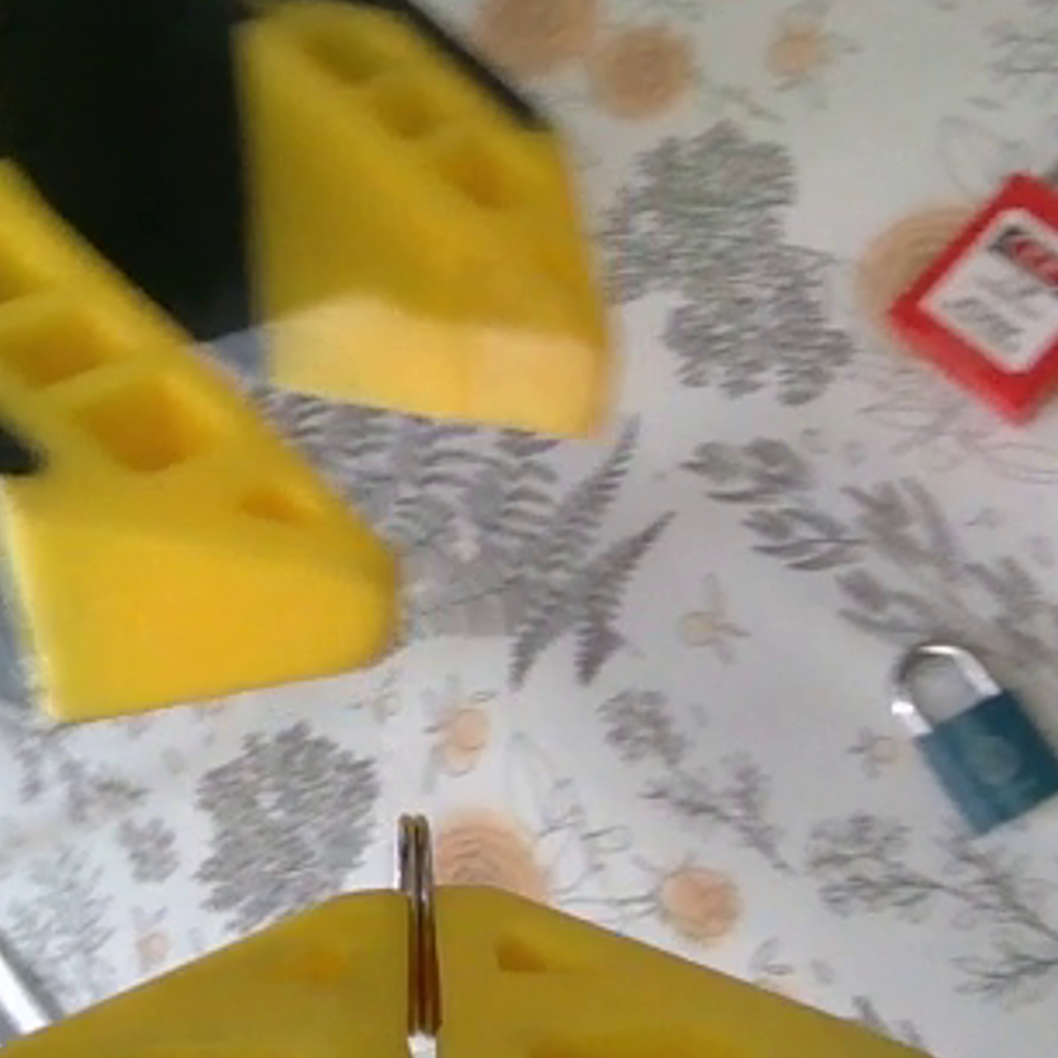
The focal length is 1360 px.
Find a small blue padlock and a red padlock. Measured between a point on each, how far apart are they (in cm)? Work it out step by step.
Small blue padlock: pixel (976, 731), depth ≈ 29.5 cm
Red padlock: pixel (1028, 281), depth ≈ 30.4 cm
Offset in the image plane ≈ 10.1 cm
Depth offset = 30.4 − 29.5 = 0.9 cm
Total distance = √(offset in the image plane² + depth offset²) = √(10.1² + 0.9²) = 10.1 cm
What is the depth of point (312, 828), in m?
0.372
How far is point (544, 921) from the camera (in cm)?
8.3
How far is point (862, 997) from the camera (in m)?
0.302
